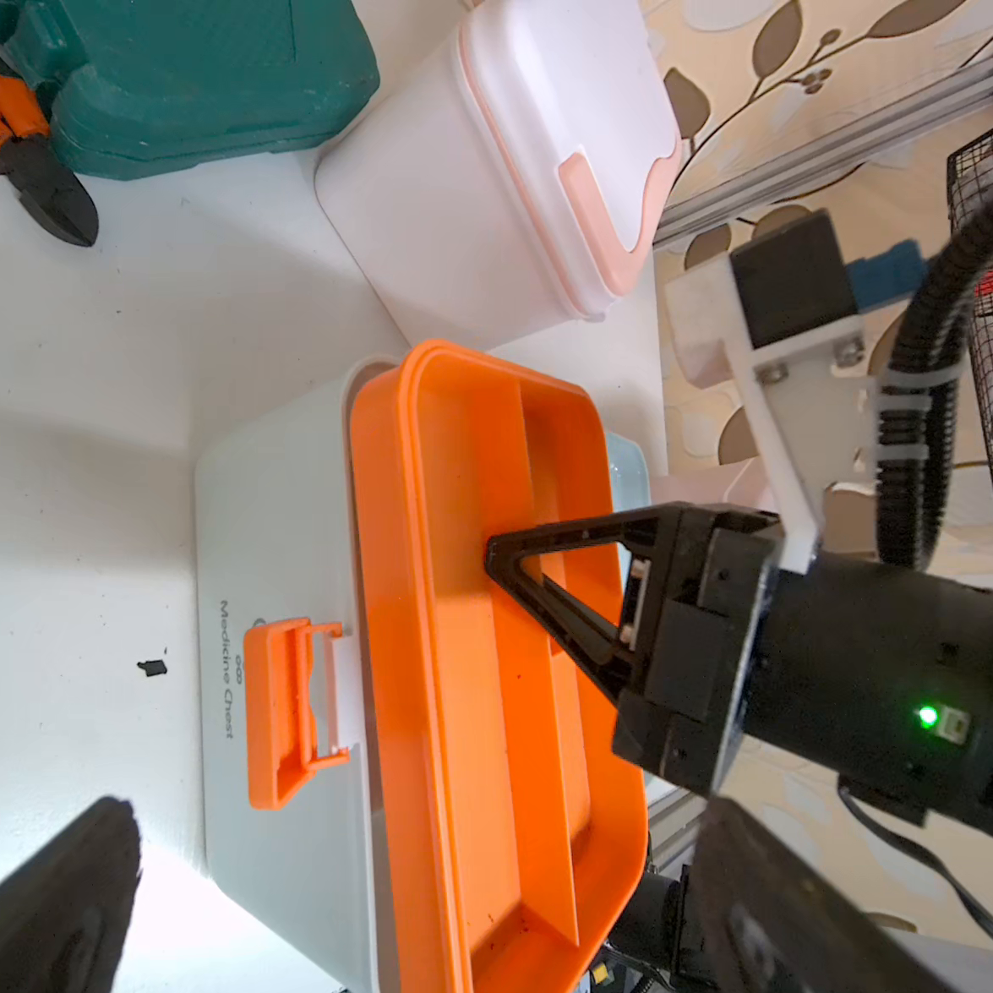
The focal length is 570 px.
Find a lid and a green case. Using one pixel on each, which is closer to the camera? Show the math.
Lid: pixel (564, 82), depth ~ 27.7 cm
Green case: pixel (169, 86), depth ~ 23.6 cm
Comparison: 23.6 < 27.7
Answer: green case
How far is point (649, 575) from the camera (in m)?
0.186
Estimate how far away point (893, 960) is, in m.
0.062
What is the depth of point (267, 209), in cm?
33.1
